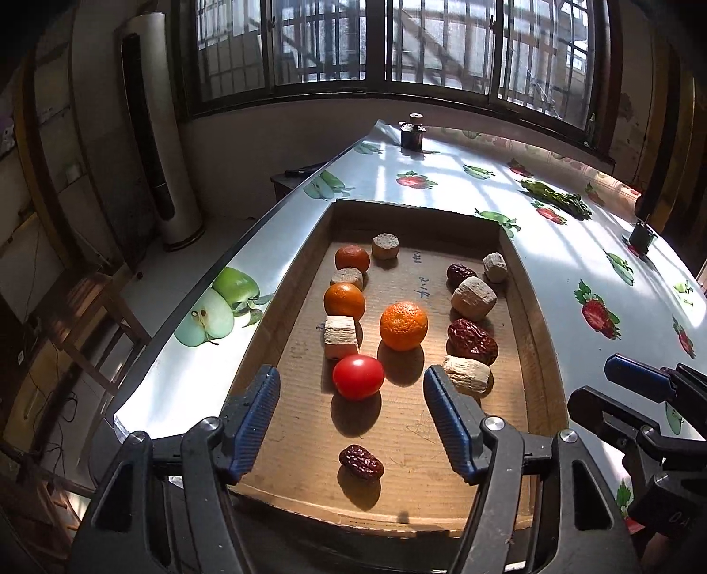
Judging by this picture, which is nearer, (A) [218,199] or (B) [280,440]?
(B) [280,440]

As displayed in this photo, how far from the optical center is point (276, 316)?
0.194m

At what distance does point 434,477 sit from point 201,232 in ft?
6.771

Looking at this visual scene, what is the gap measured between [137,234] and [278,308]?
1936 millimetres

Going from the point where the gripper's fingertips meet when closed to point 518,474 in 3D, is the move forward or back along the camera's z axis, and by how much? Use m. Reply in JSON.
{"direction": "back", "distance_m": 0.082}

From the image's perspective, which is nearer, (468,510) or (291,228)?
(468,510)

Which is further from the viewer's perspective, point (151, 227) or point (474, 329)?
point (151, 227)

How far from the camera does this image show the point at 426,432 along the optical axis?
0.508ft

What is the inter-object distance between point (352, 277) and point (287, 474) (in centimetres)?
15.9

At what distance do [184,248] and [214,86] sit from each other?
1.215 m

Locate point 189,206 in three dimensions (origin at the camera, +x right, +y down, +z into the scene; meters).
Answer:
(-1.132, -0.634, 1.571)

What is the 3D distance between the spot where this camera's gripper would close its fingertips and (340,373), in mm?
34

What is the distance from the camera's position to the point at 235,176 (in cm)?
153.8

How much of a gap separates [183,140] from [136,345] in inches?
54.72

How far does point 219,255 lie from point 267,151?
70.6 centimetres

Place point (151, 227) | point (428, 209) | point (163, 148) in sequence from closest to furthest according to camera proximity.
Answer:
point (428, 209), point (163, 148), point (151, 227)

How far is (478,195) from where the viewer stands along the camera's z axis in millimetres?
414

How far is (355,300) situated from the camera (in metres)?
0.201

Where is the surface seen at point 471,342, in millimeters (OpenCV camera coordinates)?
(85, 32, 178)

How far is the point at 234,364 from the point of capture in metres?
0.190

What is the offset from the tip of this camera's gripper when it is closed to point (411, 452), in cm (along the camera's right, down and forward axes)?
(3.7, 6.1, 1.6)

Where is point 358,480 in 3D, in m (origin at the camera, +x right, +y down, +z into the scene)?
(0.004, 0.109, 0.135)

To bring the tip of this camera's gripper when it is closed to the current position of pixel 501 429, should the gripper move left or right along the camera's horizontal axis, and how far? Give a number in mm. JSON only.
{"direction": "right", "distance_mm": 46}

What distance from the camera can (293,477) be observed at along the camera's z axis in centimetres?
13.6

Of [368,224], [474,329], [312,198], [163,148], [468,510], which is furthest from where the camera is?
[163,148]

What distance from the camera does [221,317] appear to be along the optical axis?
0.701 ft

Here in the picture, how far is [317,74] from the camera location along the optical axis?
1.142m
